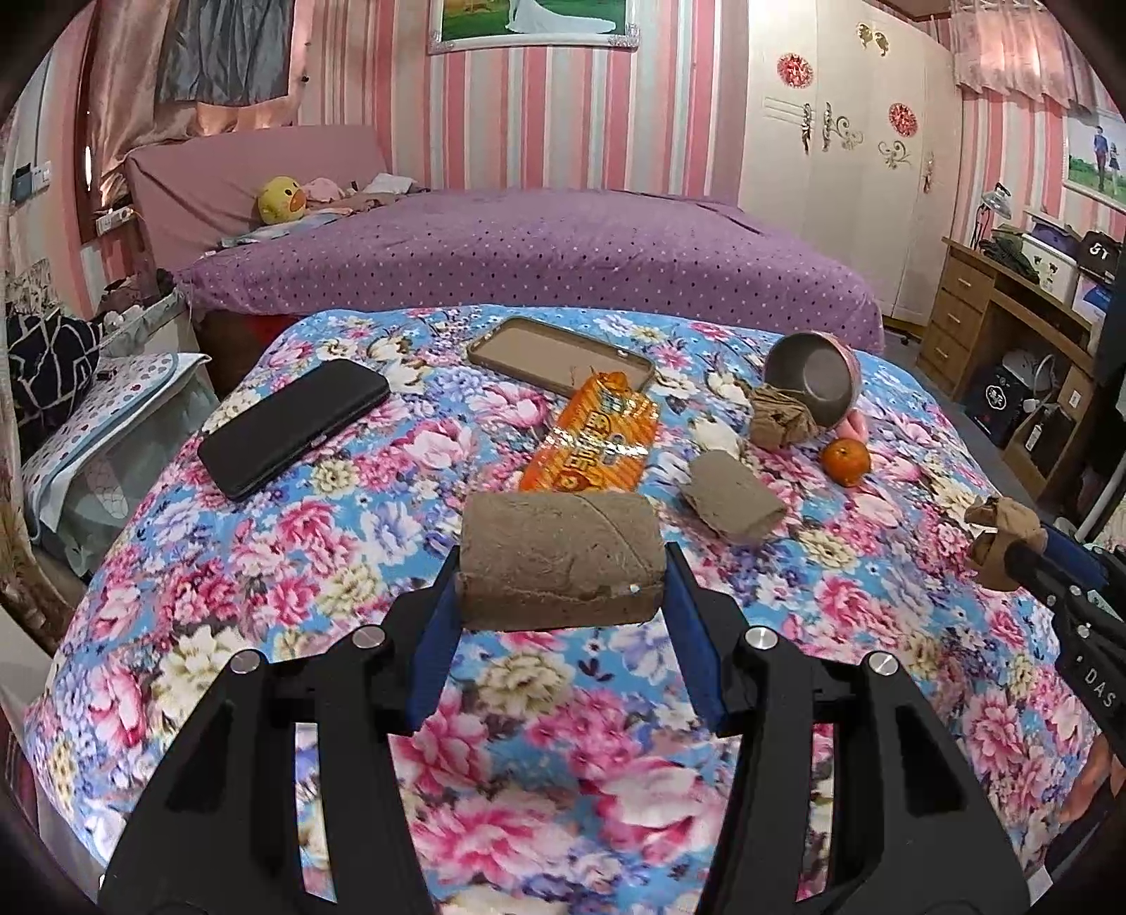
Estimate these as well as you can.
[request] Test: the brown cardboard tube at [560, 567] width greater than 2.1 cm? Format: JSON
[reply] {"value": true}
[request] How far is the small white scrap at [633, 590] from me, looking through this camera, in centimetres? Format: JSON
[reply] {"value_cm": 10.4}
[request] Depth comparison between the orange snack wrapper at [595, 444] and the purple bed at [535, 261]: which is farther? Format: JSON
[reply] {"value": "purple bed"}
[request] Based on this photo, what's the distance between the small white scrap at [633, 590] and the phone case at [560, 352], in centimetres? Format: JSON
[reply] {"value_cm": 28.4}
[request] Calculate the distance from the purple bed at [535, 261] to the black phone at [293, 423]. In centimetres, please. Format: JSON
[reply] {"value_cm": 74.7}
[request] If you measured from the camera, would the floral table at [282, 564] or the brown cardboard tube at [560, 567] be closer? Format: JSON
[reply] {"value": "brown cardboard tube"}
